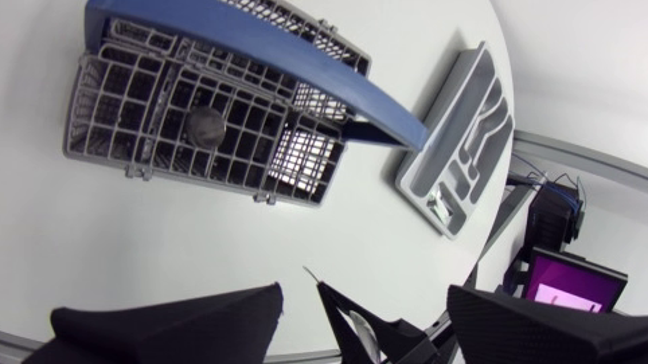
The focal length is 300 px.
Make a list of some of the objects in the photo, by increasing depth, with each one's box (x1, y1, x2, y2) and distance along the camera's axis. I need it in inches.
- gray plastic cutlery tray: [397, 43, 514, 239], 21.6 in
- computer monitor: [522, 247, 628, 313], 41.8 in

